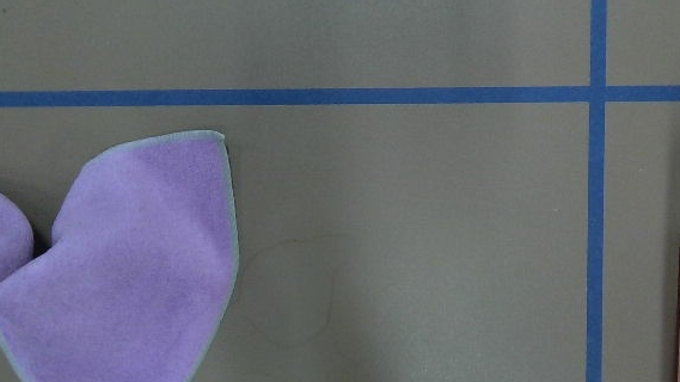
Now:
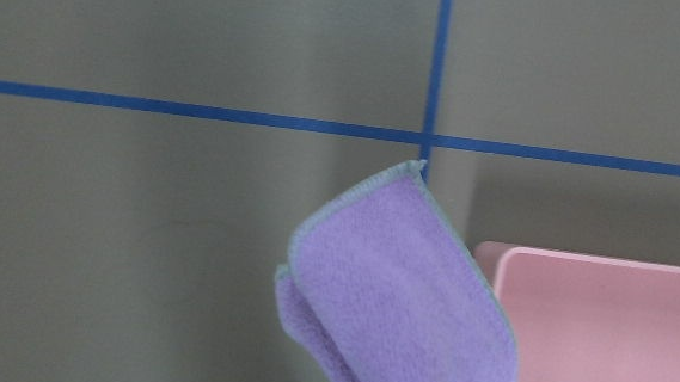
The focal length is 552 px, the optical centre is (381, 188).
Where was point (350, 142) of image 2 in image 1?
[497, 111]
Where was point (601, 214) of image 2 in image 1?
out of view
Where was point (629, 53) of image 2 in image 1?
out of view
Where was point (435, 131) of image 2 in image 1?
[607, 82]
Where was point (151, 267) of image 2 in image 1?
[266, 299]
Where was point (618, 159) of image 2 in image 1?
out of view
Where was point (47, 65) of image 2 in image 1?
[113, 64]
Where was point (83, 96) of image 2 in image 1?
[160, 96]
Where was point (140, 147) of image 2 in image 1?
[235, 151]
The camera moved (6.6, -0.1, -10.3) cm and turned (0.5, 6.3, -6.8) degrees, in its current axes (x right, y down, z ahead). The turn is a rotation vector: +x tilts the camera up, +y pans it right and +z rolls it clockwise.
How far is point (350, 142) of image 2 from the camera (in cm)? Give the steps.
In image 1: (497, 111)
Lens distortion: small
Corrected for the turn = (497, 111) rotated by (-0.5, -6.3, 6.8) degrees = (443, 128)
Disparity in x = 443 - 350 = 93 px
Pixels from centre = 443 - 381 = 62 px
Depth = (focal length * move right - pixels from centre * move ahead) / disparity = (552 * 6.6 - 62 * (-10.3)) / 93 = (3643.2 - (-638.6)) / 93 = 4281.8 / 93 = 46.0 cm
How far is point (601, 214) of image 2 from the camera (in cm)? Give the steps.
In image 1: out of view, so can't triangulate
Depth ~ 48.7 cm
